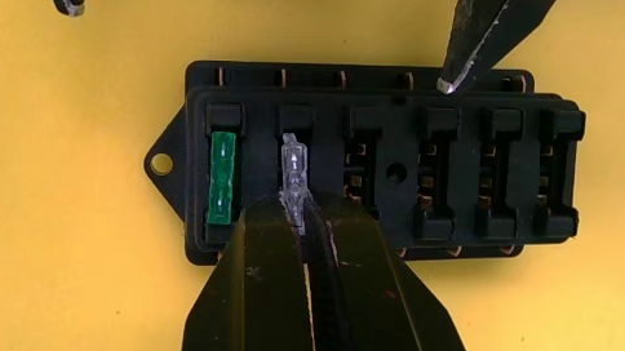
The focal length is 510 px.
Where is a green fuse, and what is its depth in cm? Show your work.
Pixel: (222, 176)
Endpoints: (218, 225), (224, 131)
Span in pixels = sqrt((224 - 218)**2 + (225 - 131)**2) = 94 px
Actual span ~ 1.9 cm
Depth = focal length * actual span / span in pixels = 510 * 1.9 / 94 = 10.3 cm
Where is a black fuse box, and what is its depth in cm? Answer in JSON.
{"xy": [444, 132], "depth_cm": 11.2}
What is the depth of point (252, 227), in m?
0.08
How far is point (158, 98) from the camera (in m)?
0.13
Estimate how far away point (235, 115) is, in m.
0.11
